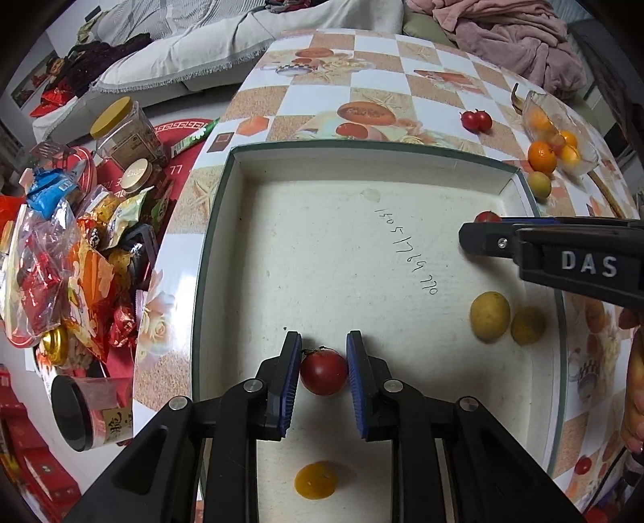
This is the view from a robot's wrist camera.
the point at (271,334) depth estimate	13.1 cm
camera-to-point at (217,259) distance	12.5 cm
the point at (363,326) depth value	13.1 cm
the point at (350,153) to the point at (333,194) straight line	3.0 cm
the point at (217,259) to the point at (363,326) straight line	8.6 cm
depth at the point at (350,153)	14.2 cm
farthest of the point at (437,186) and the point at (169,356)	The point at (437,186)
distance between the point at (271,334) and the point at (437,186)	15.1 cm
